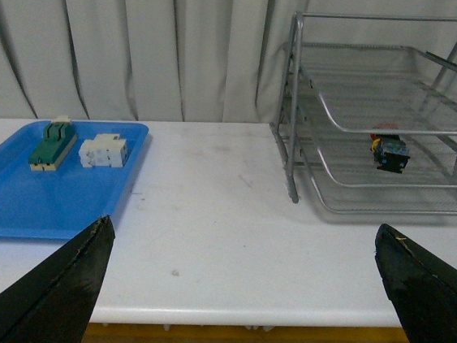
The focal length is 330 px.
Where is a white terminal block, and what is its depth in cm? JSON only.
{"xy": [103, 152], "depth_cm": 56.6}
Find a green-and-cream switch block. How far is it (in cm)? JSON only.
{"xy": [53, 145], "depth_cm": 59.0}
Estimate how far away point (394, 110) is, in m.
0.626
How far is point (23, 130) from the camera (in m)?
0.642
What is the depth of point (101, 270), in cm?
9.2
